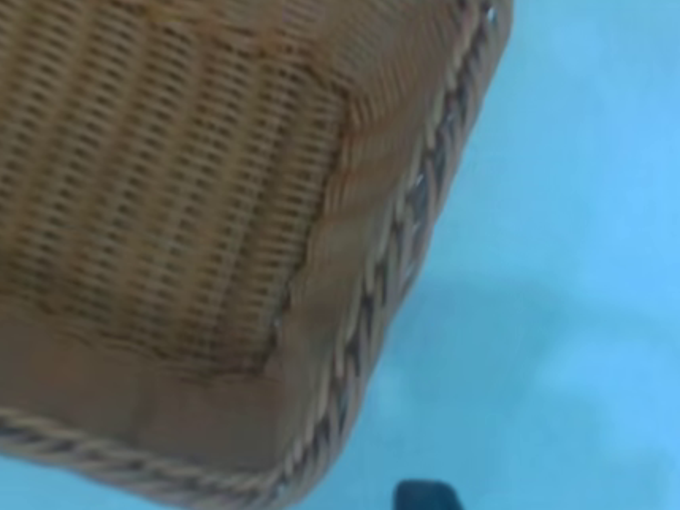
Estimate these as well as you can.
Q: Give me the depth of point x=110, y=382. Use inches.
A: 12.9 in
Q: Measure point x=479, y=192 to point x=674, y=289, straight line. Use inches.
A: 3.3 in
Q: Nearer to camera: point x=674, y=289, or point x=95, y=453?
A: point x=95, y=453
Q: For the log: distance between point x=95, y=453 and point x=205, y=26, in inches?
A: 6.6 in
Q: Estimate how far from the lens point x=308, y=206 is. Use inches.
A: 14.5 in
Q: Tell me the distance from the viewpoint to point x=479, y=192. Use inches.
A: 15.2 in
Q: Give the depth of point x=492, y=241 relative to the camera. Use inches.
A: 15.2 in
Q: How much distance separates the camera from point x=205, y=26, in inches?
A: 14.4 in
